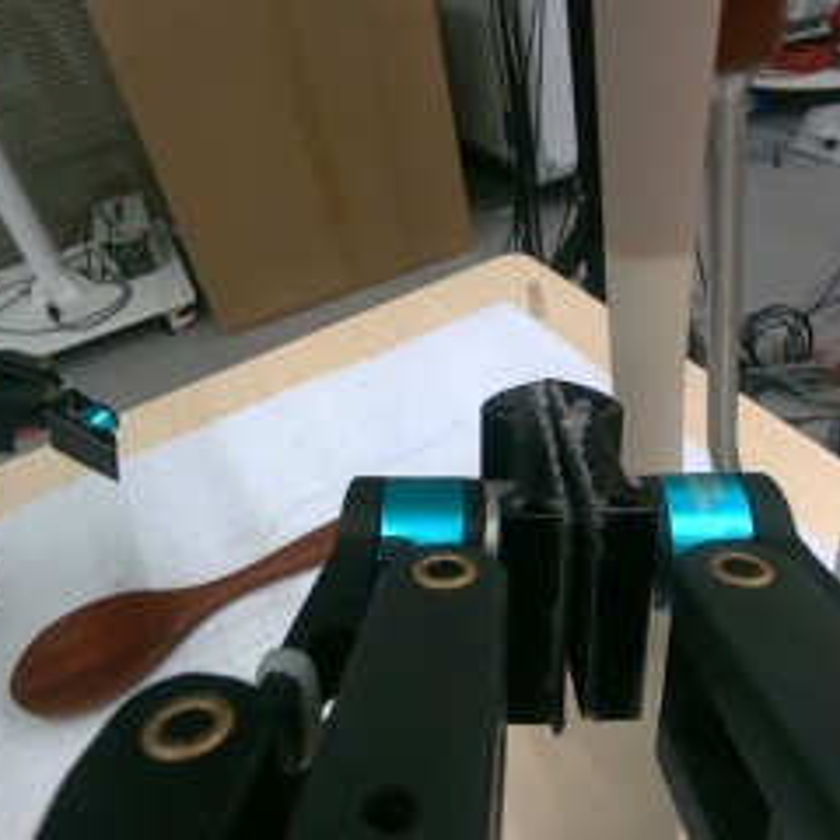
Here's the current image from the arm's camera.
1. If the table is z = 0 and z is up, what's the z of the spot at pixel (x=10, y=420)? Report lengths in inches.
6.3 inches.
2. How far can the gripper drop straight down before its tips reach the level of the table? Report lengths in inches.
10.4 inches.
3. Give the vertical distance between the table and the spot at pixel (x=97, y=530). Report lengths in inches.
0.0 inches.
